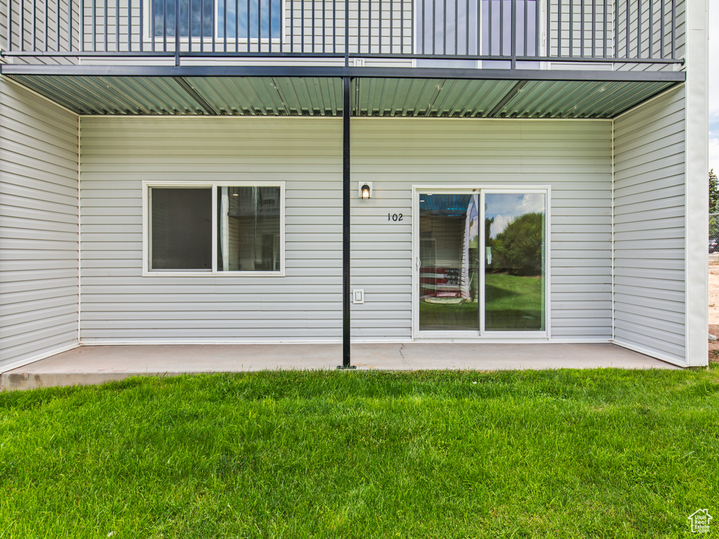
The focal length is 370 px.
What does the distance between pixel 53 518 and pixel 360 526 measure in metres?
1.44

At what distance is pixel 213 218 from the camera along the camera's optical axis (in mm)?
4852

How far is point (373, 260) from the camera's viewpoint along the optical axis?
4.91 meters

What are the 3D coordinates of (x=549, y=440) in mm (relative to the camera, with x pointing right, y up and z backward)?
(1206, -1085, -2354)

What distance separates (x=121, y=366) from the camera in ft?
12.8

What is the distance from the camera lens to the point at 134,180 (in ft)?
15.8

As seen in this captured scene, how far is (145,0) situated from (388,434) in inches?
242

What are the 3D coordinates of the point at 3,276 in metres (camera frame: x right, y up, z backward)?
(-3.59, -0.07, -3.74)

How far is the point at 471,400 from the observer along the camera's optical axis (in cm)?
299

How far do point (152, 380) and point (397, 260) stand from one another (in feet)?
10.0

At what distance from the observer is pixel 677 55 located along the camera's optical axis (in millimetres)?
3877

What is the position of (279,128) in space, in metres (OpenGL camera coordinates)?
(-1.04, 1.85, -4.86)

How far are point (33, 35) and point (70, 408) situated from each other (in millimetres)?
3842

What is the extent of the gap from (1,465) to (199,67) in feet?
11.0

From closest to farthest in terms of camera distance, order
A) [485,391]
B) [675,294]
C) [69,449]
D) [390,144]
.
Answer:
[69,449]
[485,391]
[675,294]
[390,144]

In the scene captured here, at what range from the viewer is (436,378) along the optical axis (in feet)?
11.6

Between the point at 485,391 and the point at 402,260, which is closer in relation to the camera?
the point at 485,391

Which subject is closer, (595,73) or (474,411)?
(474,411)

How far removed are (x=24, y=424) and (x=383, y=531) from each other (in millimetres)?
2675

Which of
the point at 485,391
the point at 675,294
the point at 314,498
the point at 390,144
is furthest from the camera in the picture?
the point at 390,144

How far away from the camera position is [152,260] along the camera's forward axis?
4.87 metres

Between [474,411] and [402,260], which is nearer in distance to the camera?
[474,411]

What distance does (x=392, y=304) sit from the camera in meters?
4.92
